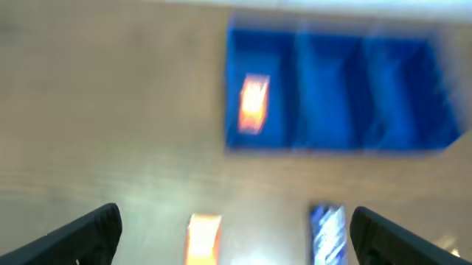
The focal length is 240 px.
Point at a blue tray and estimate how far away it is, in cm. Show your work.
Position in the image: (358, 98)
Edge pixels: (226, 88), (445, 91)
Span in the image = √((445 − 226)² + (91 − 88)²) = 219 px
Real span ≈ 28.7 cm
Depth = focal length × real span / span in the image = 240 × 28.7 / 219 = 31.5 cm
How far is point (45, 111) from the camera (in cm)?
34.1
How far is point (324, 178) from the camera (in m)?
0.349
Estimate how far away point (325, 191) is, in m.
0.343
